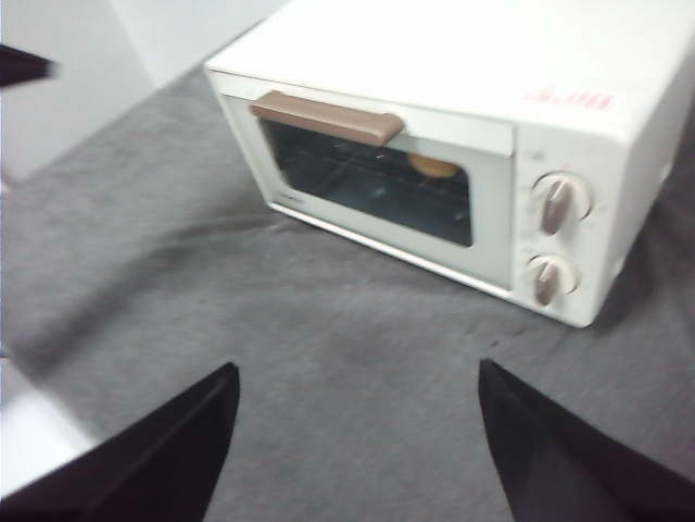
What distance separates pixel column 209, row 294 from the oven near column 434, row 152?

Estimated: 30.6 centimeters.

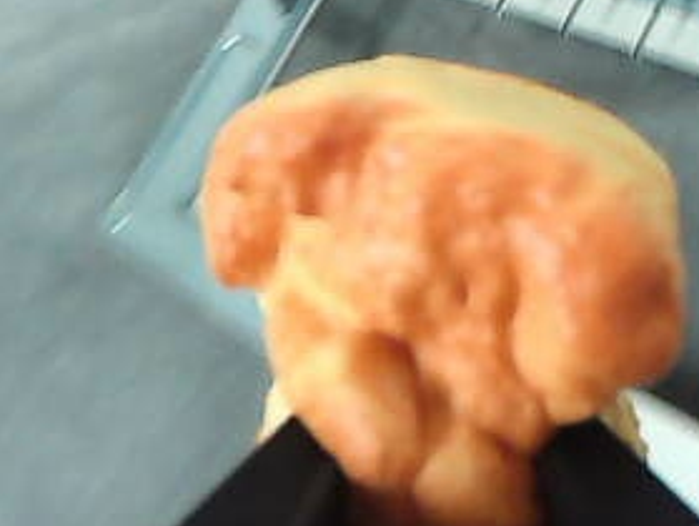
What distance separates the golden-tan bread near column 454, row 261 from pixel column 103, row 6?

Estimated: 46.9 centimeters.

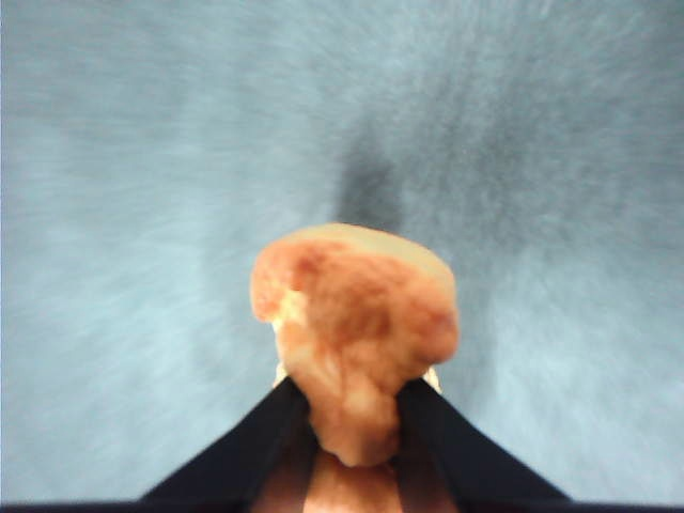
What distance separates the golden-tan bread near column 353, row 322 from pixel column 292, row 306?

Estimated: 1.4 centimeters.

